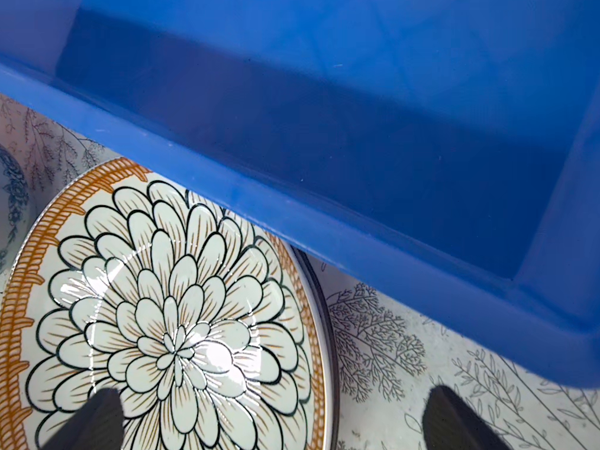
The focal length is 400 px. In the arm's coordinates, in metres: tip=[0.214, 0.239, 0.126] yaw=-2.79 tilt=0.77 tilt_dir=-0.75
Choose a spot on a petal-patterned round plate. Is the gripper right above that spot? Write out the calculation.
Petal-patterned round plate: pixel (180, 331)
Spot straight below the gripper: (362, 339)
Offset right in the picture ≈ -0.098 m
Offset up in the picture ≈ 0.001 m
Picture right, in the arm's axes = (cos(yaw), sin(yaw)) = (cos(-2.79), sin(-2.79)) = (-0.939, -0.344)
Picture up, in the arm's axes = (-sin(yaw), cos(yaw)) = (0.344, -0.939)
Move = offset right * picture right + offset up * picture up = -0.098 * (-0.939, -0.344) + 0.001 * (0.344, -0.939) = (0.092, 0.033) m
Goal = tip + move = (0.214, 0.239) + (0.092, 0.033) = (0.306, 0.272) m
Length of the move = sqrt(0.092^2 + 0.033^2) = 0.098 m
Lined up (within 0.02 m)? 0.098 >= 0.02, so no
